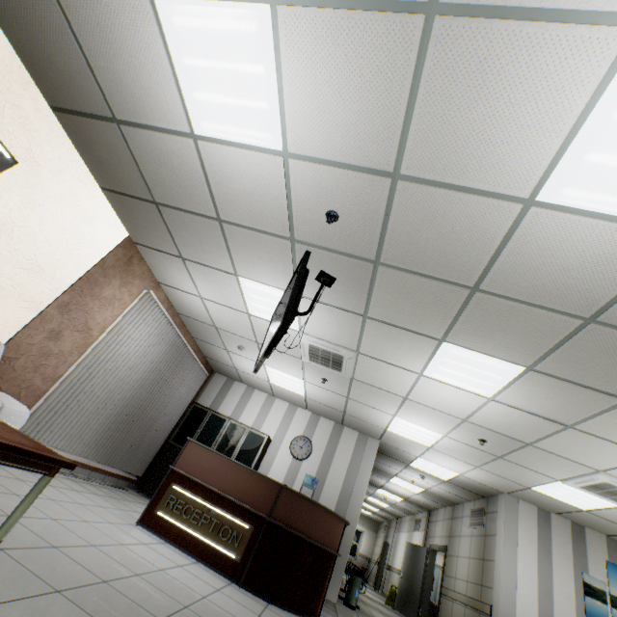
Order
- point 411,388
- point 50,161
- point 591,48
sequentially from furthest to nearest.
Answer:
point 411,388 > point 50,161 > point 591,48

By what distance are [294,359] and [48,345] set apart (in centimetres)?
386

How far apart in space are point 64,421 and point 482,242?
618 cm

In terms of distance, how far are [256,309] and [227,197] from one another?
215cm

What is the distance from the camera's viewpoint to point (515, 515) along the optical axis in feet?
22.6

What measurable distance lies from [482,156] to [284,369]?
5473mm

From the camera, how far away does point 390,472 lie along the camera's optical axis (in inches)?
390

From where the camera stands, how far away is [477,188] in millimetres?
2354

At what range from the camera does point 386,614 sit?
833 centimetres

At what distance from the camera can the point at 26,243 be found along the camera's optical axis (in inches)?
147

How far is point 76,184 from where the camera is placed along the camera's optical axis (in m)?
4.05

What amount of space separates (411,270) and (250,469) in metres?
3.57

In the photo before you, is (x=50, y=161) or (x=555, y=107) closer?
(x=555, y=107)

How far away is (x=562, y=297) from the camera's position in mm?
2766

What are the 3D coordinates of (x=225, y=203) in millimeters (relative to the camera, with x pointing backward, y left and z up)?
(-3576, 967, 1213)

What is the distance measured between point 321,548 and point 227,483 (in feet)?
5.17

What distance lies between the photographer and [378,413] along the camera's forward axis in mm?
6523

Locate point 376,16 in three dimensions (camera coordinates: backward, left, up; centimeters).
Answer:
(-185, -41, 175)

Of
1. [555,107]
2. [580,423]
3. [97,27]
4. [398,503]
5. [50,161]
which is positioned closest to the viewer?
[555,107]

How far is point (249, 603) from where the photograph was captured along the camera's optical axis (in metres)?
3.35

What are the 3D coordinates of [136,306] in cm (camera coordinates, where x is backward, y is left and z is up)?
(-550, 307, 4)

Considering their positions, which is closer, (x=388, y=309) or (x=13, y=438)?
(x=13, y=438)

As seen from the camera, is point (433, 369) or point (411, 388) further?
point (411, 388)
